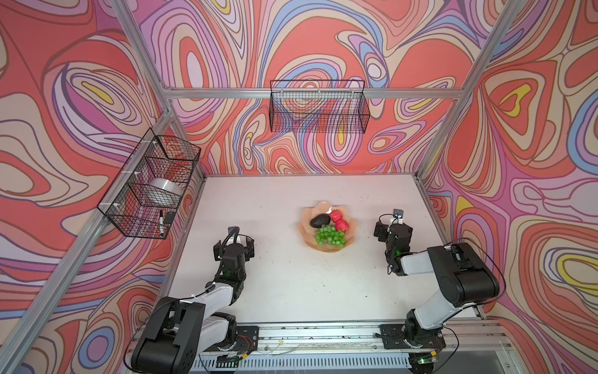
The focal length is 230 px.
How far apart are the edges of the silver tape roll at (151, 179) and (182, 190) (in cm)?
10.6
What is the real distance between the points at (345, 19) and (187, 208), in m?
1.032
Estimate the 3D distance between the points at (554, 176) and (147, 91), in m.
1.303
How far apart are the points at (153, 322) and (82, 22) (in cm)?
77.6
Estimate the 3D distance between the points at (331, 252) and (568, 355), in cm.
67.6
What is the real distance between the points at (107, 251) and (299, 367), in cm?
66.8
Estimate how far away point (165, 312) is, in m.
0.442
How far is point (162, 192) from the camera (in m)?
0.713
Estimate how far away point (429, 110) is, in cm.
101.3
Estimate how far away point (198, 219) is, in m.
1.095
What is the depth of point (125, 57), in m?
0.746
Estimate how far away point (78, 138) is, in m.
0.576
